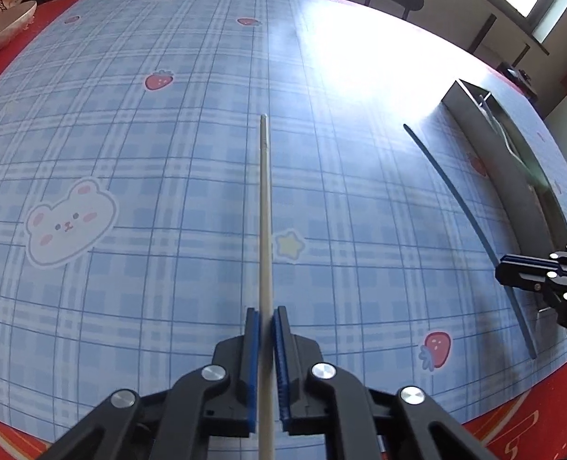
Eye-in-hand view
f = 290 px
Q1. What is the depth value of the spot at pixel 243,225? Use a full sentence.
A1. Seen from the camera, the spot at pixel 243,225 lies at a depth of 163 millimetres.

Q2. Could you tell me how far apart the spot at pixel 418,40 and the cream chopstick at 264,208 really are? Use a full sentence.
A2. The actual distance between the spot at pixel 418,40 and the cream chopstick at 264,208 is close to 497 millimetres.

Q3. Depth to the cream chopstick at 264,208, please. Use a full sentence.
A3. Seen from the camera, the cream chopstick at 264,208 lies at a depth of 146 millimetres.

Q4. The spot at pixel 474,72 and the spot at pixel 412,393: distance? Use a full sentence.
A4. The Euclidean distance from the spot at pixel 474,72 to the spot at pixel 412,393 measures 624 millimetres.

